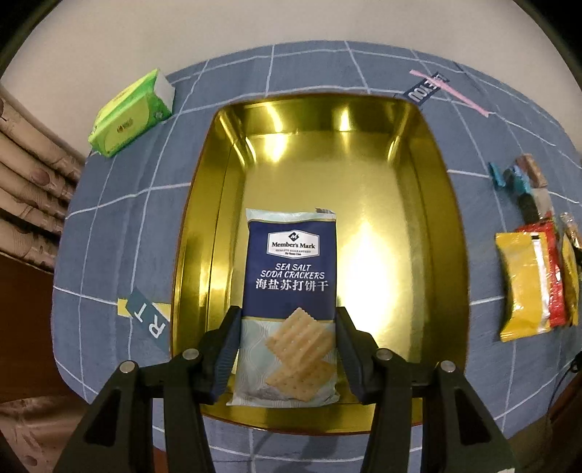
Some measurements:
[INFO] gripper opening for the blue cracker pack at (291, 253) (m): 0.049
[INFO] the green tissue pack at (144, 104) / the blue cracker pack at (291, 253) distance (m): 0.287
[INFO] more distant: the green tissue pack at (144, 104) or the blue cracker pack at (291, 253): green tissue pack
